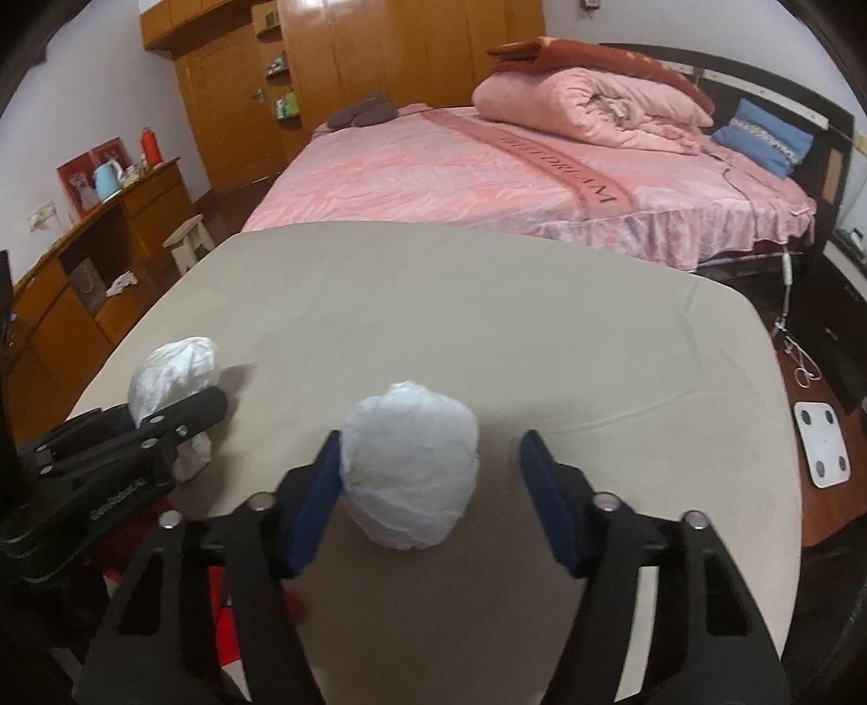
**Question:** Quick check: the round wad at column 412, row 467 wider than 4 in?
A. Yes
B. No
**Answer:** B

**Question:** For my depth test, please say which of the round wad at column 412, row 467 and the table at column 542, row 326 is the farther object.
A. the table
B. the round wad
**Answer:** A

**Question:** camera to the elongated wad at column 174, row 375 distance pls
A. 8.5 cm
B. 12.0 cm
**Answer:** B

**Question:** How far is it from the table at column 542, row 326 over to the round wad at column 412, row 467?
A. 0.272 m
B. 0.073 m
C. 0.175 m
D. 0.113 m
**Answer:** D

